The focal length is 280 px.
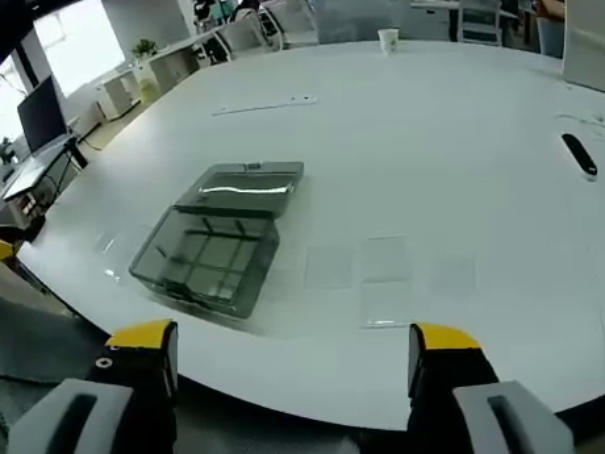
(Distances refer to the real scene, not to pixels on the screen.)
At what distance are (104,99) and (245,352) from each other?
17.217ft

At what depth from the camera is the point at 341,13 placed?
3.145ft

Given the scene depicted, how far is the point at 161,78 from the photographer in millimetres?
3385

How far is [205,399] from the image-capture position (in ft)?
0.754

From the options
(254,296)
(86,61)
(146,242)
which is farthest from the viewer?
(86,61)

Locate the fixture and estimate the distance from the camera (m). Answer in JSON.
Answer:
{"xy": [213, 242], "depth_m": 0.360}

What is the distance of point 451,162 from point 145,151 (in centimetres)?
69.8

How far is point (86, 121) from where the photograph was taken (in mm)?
3592

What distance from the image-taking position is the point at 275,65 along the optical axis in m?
0.889

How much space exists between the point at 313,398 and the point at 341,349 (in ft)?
0.173

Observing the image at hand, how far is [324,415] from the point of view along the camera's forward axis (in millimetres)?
201

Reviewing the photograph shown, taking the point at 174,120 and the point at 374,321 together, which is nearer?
the point at 374,321

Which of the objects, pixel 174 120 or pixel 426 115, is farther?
pixel 174 120

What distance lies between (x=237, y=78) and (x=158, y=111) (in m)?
0.323

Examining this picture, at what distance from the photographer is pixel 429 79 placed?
22.58 inches

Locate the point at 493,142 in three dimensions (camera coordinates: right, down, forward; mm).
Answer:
(330, -133, 375)

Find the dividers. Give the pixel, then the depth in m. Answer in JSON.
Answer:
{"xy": [384, 263], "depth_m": 0.290}

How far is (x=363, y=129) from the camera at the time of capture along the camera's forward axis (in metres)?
0.469

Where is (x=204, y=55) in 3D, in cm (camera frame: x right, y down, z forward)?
(-163.2, -287.9, 382.9)
